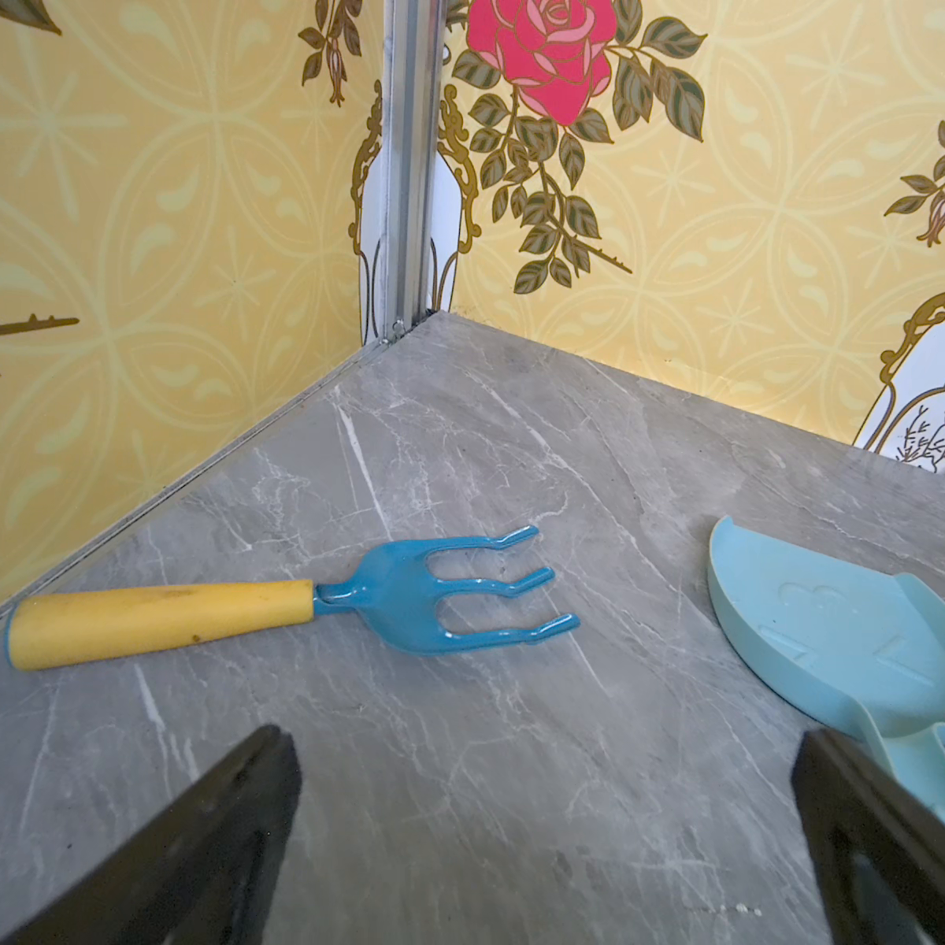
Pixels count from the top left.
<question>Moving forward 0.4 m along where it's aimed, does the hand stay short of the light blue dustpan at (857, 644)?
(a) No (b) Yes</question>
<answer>(a)</answer>
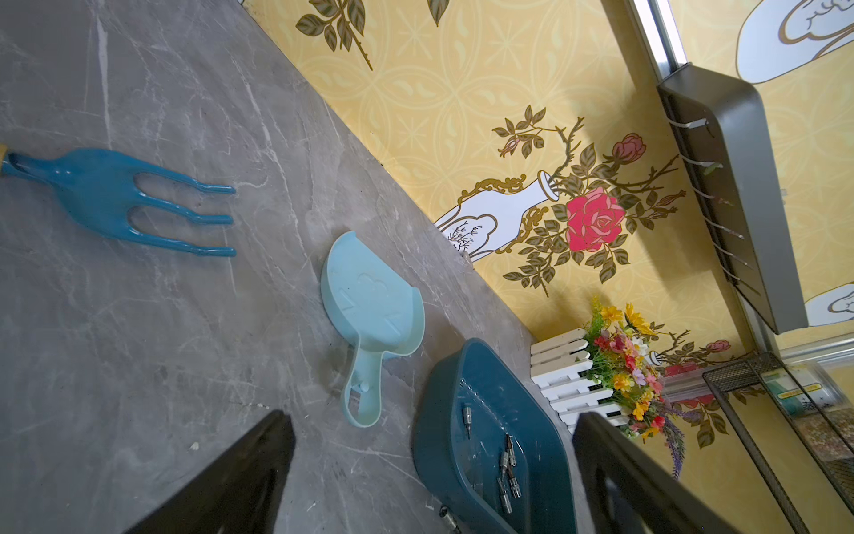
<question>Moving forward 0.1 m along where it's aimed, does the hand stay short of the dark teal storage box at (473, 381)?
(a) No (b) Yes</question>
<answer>(b)</answer>
